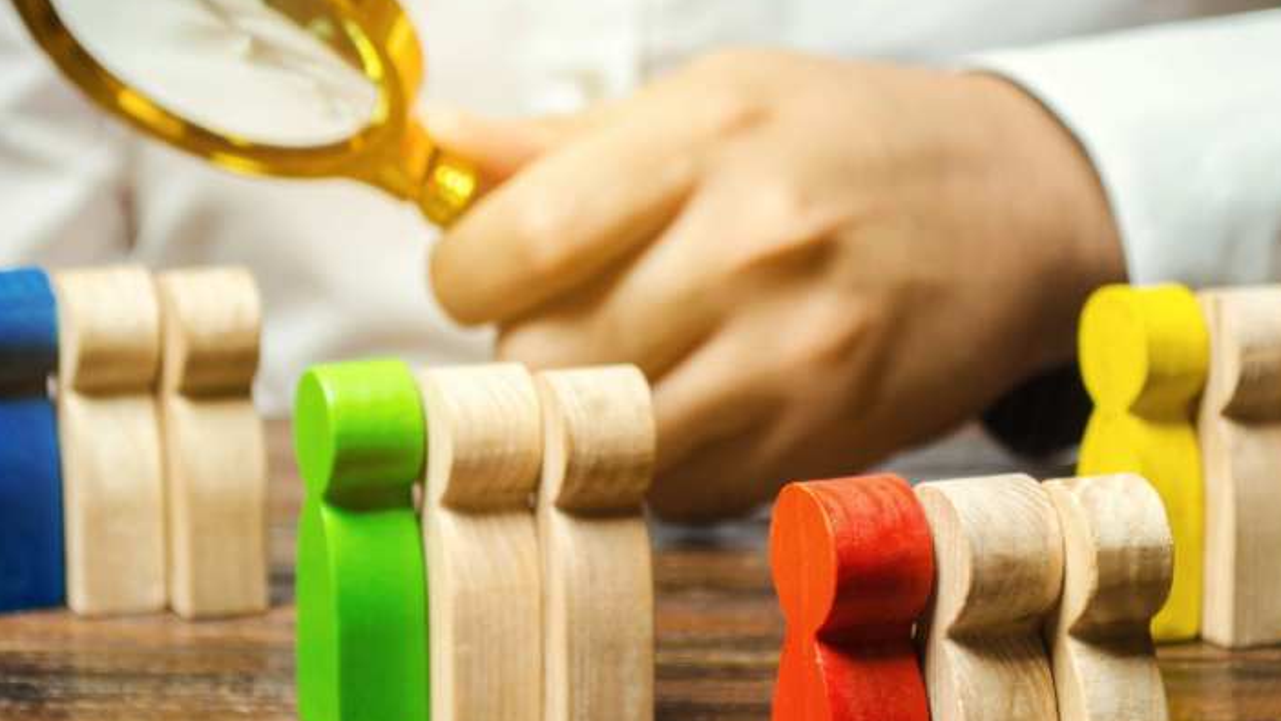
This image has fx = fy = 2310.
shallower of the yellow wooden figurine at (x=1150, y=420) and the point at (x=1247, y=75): the yellow wooden figurine at (x=1150, y=420)
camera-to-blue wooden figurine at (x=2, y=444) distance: 0.363 m
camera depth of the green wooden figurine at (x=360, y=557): 0.303 m
